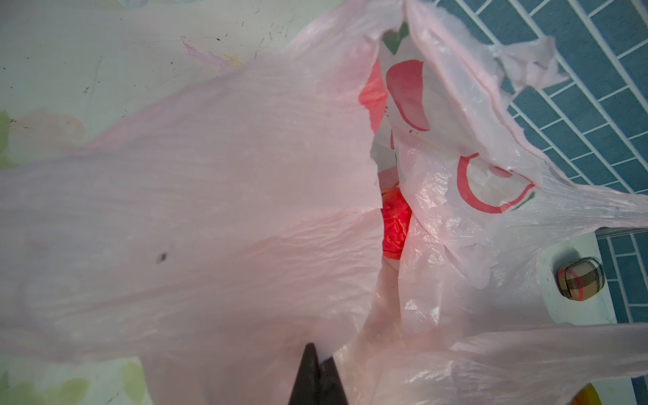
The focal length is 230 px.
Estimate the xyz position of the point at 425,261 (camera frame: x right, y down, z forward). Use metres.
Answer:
(0.102, 0.039, 0.213)

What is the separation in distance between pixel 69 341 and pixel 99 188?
0.09m

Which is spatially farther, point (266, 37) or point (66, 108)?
point (266, 37)

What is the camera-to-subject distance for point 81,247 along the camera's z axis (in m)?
0.15

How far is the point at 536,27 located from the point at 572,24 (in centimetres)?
4.4

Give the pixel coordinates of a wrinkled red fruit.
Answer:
(396, 224)

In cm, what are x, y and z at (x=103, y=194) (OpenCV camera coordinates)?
(-15.3, -1.6, 16.3)

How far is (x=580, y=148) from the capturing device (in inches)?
20.03

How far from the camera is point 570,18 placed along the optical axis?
341mm

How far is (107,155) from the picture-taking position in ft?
0.56

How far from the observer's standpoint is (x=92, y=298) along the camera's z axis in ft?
0.48

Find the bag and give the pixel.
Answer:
(210,210)

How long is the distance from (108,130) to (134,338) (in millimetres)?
150

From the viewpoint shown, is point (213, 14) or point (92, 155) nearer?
point (92, 155)

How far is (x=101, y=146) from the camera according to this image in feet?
0.57

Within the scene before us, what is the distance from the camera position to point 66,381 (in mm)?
136

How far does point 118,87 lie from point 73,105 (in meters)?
0.03

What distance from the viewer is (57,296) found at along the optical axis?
0.14 metres

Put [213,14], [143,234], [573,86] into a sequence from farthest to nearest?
[573,86] → [213,14] → [143,234]
